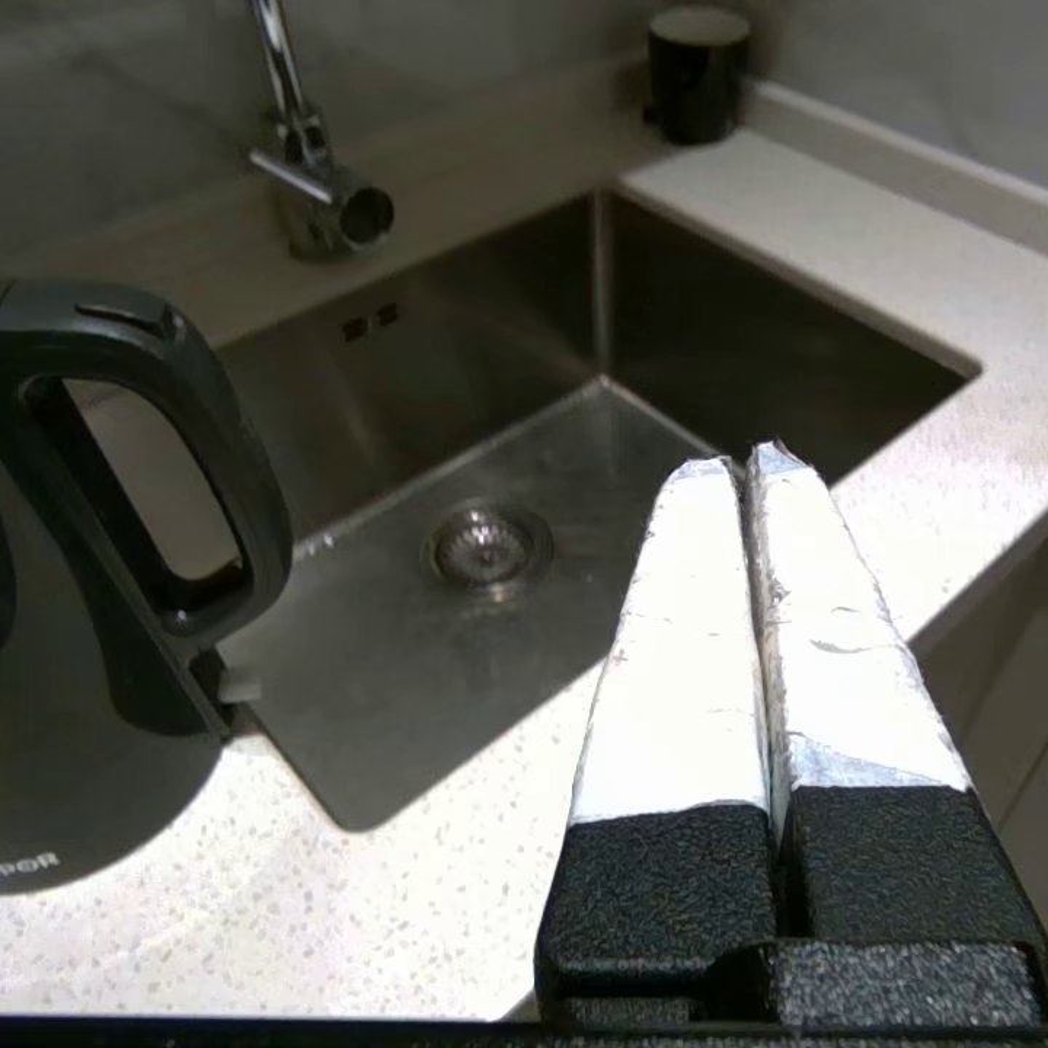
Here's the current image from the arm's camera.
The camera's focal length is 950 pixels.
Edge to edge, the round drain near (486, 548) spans 10.3 cm.
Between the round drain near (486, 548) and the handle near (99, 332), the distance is 52.6 cm.
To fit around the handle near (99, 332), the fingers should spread 6.9 cm.
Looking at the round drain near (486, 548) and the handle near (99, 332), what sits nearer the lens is the handle.
